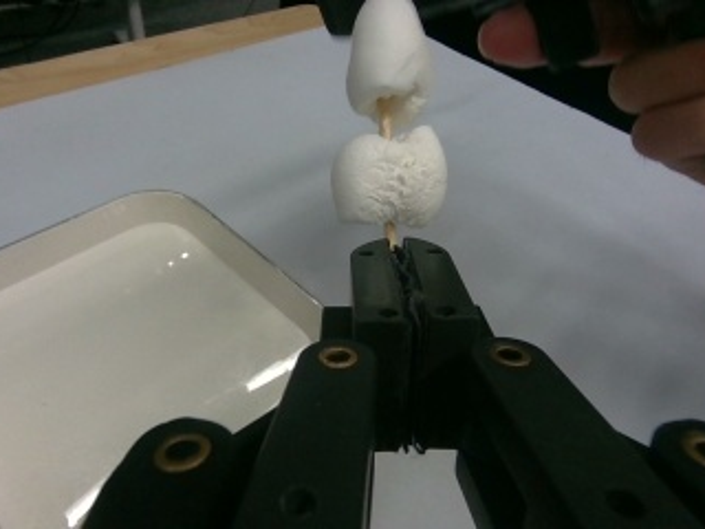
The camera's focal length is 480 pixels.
Input: How far is point (481, 391) from where the picture was taken? Tell me briefly.
Output: Roughly 6.8 centimetres from the viewpoint.
Input: Looking at this photo, what's the depth of point (179, 155)? Answer in a sentence.
Output: That's 32.1 centimetres.
Input: What's the camera's distance to point (98, 168)? Tell me briefly.
Output: Maybe 30.0 centimetres.
Input: please estimate depth for point (543, 102)
Tell me briefly.
Output: Somewhere near 45.0 centimetres.
Input: Of point (684, 267) and point (435, 316), which is a longer way from the camera? Answer in a sentence.
Output: That would be point (684, 267).
Input: Find the distance between point (58, 505) and the camera. Tell me briefly.
Output: 17.1 centimetres.
